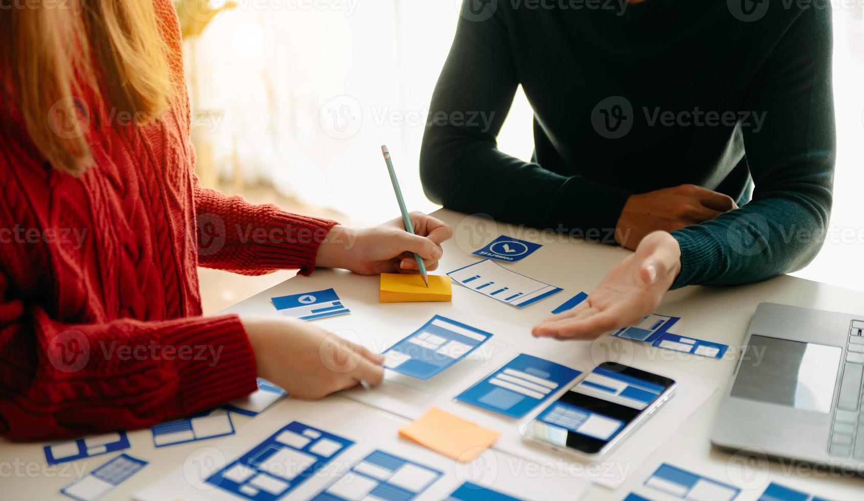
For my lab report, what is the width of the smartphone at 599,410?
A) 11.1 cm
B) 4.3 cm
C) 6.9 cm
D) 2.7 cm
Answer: C)
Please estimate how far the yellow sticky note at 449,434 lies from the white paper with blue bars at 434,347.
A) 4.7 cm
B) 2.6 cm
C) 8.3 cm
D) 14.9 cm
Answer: D)
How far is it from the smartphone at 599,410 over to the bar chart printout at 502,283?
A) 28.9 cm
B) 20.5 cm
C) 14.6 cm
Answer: A)
